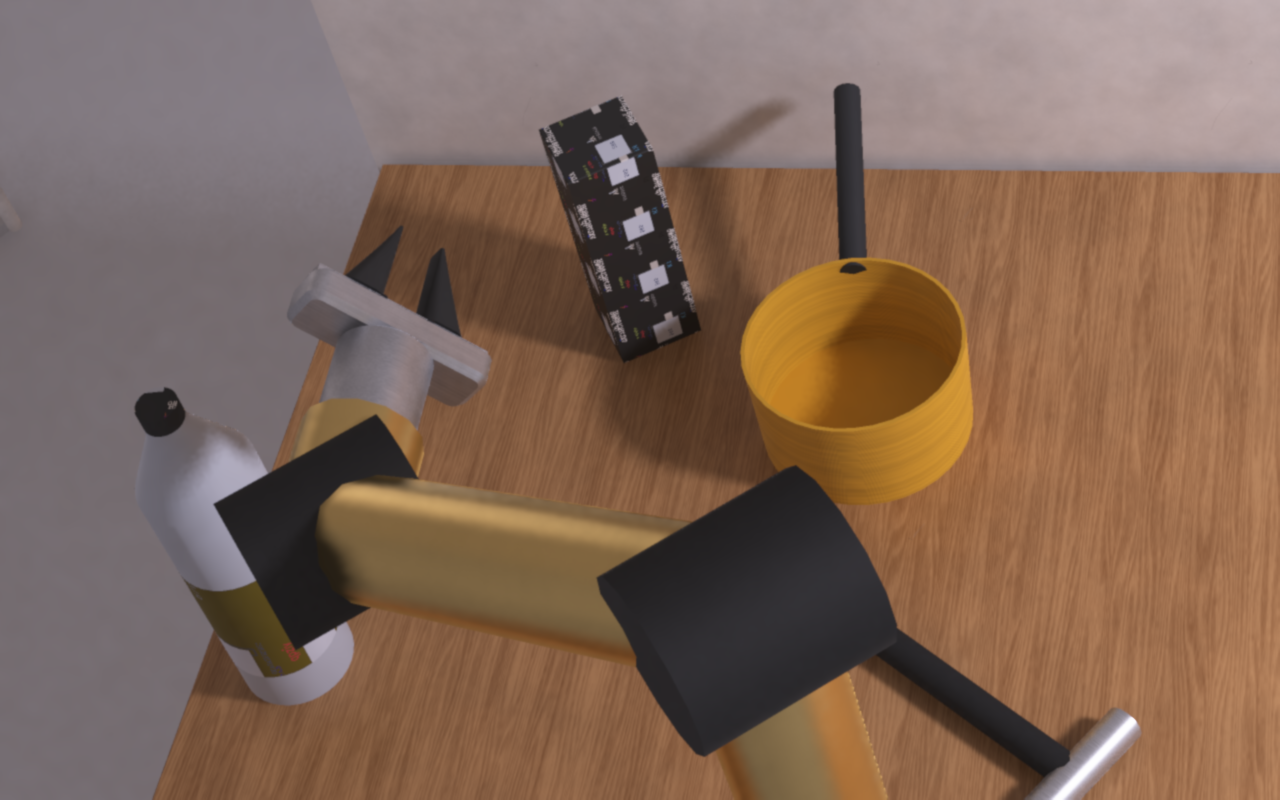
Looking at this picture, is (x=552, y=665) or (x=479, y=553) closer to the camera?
(x=479, y=553)

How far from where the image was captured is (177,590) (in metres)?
2.956

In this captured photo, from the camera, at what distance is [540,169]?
2049 mm

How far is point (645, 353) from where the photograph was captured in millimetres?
1887

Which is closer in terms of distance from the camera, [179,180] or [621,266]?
[621,266]

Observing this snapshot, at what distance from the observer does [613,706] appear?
1.682m

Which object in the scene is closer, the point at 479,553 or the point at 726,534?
the point at 726,534

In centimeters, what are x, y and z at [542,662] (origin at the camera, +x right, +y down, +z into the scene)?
(-7.3, 19.6, 171.8)

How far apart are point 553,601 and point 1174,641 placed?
0.642m

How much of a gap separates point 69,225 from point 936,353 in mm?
1954

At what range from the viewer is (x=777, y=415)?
1701 millimetres

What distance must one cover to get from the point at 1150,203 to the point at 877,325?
25.5 cm

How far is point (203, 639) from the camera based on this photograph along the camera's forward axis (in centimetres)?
289.8

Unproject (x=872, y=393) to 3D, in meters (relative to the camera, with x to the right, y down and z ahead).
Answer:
(0.183, -0.005, 1.812)

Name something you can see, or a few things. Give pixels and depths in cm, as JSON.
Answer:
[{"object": "hammer", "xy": [1015, 729], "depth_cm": 157.7}, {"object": "box", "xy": [621, 227], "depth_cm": 177.6}]

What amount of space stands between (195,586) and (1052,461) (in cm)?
64.2

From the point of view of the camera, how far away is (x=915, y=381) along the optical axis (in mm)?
1811

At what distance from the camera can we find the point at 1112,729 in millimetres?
1562
